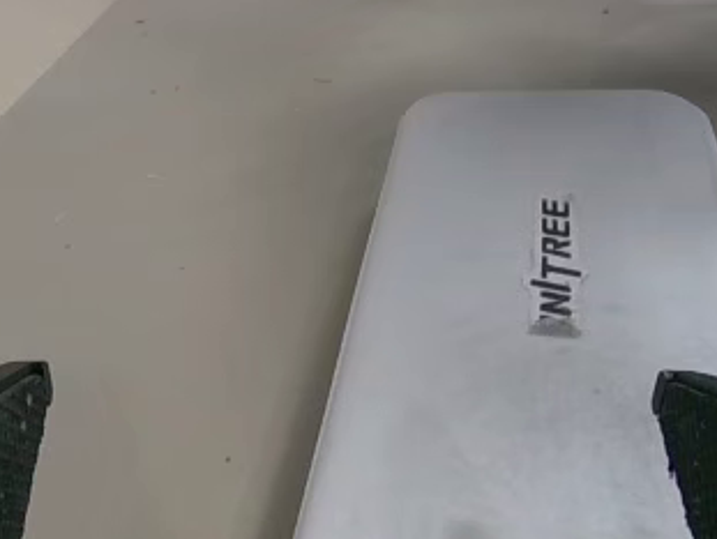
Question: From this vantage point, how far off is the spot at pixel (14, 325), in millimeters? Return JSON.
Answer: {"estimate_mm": 237}

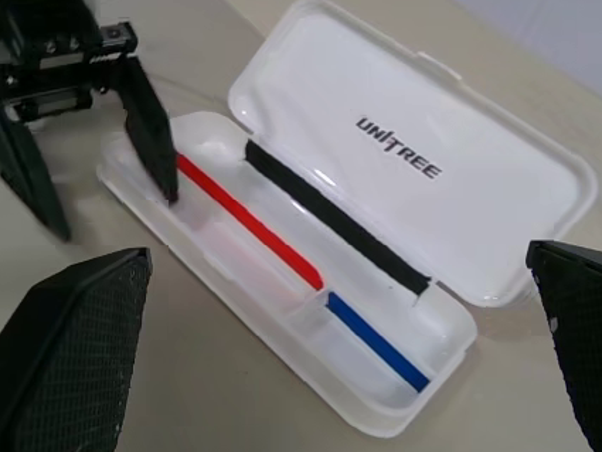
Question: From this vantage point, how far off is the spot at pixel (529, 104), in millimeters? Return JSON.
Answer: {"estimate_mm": 561}

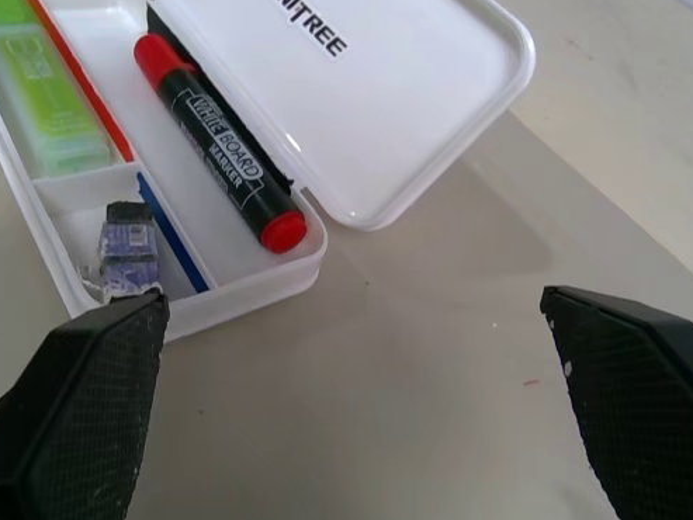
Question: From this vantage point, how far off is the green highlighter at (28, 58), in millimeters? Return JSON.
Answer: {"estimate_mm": 202}

